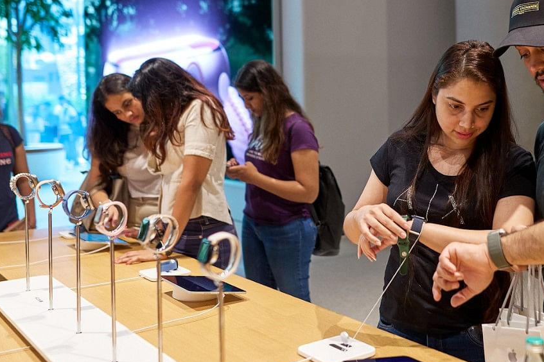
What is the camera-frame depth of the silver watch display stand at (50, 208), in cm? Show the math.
Opposite edges: (49, 179), (49, 310)
Real size parallel to the image plane: about 38.1 cm
Size in pixels = 310 - 179 = 131 px
Focal length: about 640 px
Distance from the camera = focal length * real size / size in pixels = 640 * 38.1 / 131 = 186.1 cm
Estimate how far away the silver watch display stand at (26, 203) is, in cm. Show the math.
Opposite edges: (26, 172), (26, 291)
Real size parallel to the image plane: about 39.0 cm
Size in pixels = 291 - 172 = 119 px
Distance from the camera = focal length * real size / size in pixels = 640 * 39.0 / 119 = 209.7 cm
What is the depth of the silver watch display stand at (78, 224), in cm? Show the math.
Opposite edges: (65, 194), (81, 332)
Real size parallel to the image plane: about 36.6 cm
Size in pixels = sqrt((81 - 65)^2 + (332 - 194)^2) = 139 px
Distance from the camera = focal length * real size / size in pixels = 640 * 36.6 / 139 = 168.5 cm
